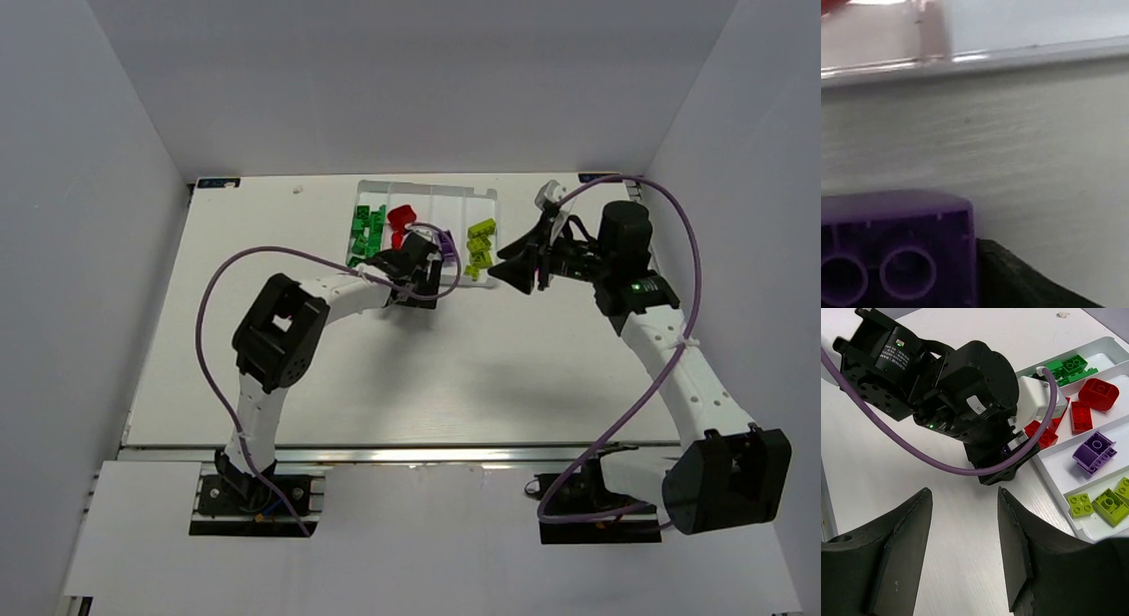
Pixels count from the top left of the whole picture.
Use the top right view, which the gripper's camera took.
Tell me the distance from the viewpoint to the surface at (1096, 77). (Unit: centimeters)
about 15.2 cm
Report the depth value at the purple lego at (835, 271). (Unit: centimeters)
about 12.2 cm
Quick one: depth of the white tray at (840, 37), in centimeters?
about 13.3 cm
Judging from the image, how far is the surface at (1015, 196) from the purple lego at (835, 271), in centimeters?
about 5.4 cm
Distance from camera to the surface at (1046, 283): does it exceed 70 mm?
yes
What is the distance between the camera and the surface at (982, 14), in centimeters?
about 14.0 cm
